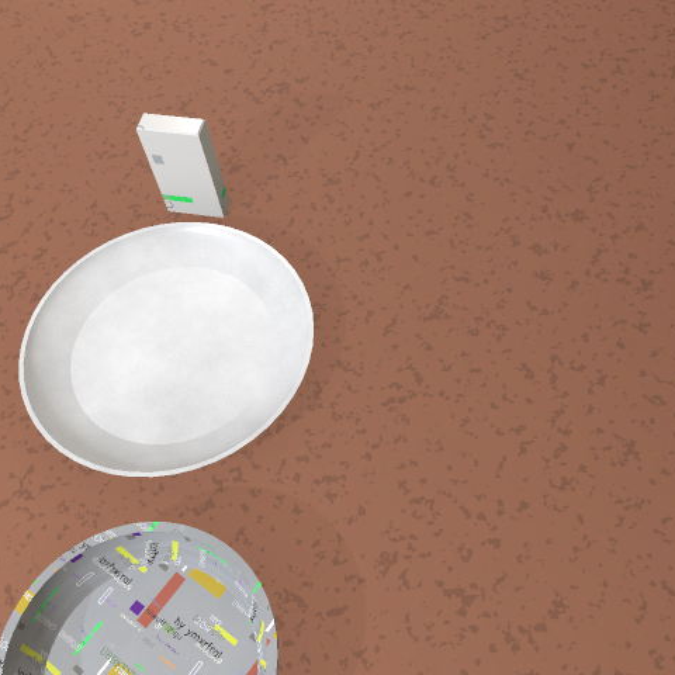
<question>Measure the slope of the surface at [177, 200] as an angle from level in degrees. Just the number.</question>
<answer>90</answer>
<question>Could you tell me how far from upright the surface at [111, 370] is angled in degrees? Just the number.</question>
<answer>90</answer>
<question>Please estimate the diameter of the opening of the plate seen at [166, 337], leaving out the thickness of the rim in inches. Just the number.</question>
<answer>5.5</answer>
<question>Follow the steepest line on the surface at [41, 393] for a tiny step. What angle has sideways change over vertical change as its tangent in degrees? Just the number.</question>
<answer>57</answer>
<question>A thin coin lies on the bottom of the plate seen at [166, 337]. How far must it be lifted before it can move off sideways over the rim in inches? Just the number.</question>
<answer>0.5</answer>
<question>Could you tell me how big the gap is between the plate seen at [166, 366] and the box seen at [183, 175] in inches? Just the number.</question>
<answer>0.6</answer>
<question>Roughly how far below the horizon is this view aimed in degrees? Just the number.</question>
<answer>58</answer>
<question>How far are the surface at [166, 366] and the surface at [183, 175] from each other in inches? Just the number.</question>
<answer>4.1</answer>
